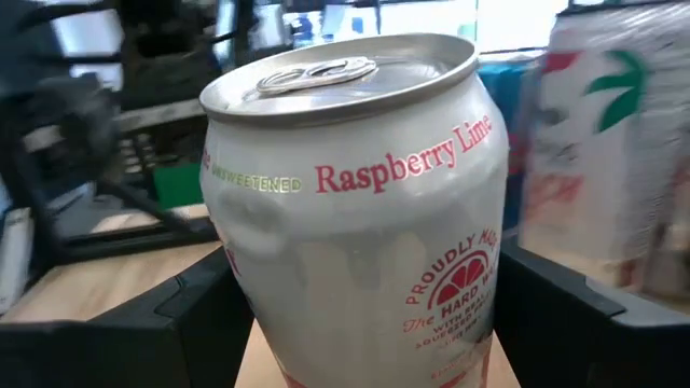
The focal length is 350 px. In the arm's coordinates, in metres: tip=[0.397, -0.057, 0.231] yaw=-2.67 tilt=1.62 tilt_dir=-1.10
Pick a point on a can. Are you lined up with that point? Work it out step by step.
Can: pixel (356, 163)
Where the gripper would land if it went straight down: (376, 253)
Error right in the picture ≈ -0.006 m
Error up in the picture ≈ -0.046 m, after correcting for the viewing angle (in raw pixels, the point is above the landing spot)
Picture right, in the arm's axes = (cos(yaw), sin(yaw)) = (cos(-2.67), sin(-2.67)) = (-0.891, -0.454)
Picture up, in the arm's axes = (-sin(yaw), cos(yaw)) = (0.454, -0.891)
Move = error right × picture right + error up × picture up = -0.006 × (-0.891, -0.454) + (-0.046) × (0.454, -0.891) = (-0.016, 0.044) m
New position = tip + move = (0.397, -0.057) + (-0.016, 0.044) = (0.381, -0.013) m
Distance to move = √((-0.016)² + 0.044²) = 0.047 m
Lined up (within 0.02 m)? 0.047 ≥ 0.02, so no
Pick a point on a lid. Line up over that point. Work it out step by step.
Lid: pixel (339, 81)
Where the gripper would land if it went straight down: (376, 253)
Error right in the picture ≈ -0.008 m
Error up in the picture ≈ -0.022 m, after correcting for the viewing angle (in raw pixels, the point is above the landing spot)
Picture right, in the arm's axes = (cos(yaw), sin(yaw)) = (cos(-2.67), sin(-2.67)) = (-0.891, -0.454)
Picture up, in the arm's axes = (-sin(yaw), cos(yaw)) = (0.454, -0.891)
Move = error right × picture right + error up × picture up = -0.008 × (-0.891, -0.454) + (-0.022) × (0.454, -0.891) = (-0.003, 0.023) m
New position = tip + move = (0.397, -0.057) + (-0.003, 0.023) = (0.394, -0.034) m
Distance to move = √((-0.003)² + 0.023²) = 0.023 m
Lined up before moving (within 0.02 m)? 0.023 ≥ 0.02, so no
